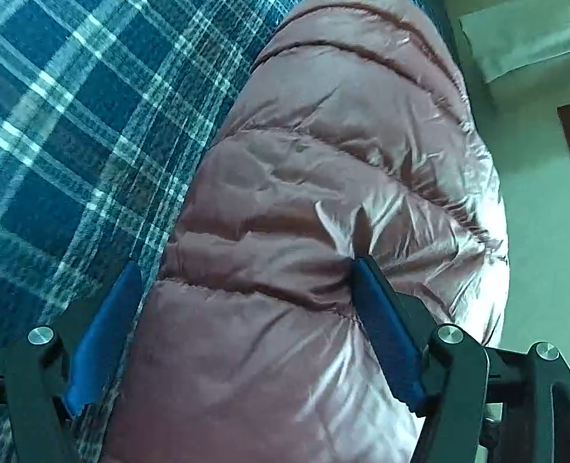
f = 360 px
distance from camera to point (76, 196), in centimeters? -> 13.8 cm
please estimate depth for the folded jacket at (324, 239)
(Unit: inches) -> 4.7 in
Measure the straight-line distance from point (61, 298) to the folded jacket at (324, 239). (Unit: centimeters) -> 10.9 cm
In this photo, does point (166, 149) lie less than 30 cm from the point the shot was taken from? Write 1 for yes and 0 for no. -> 1
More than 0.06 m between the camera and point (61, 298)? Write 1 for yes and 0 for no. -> 1
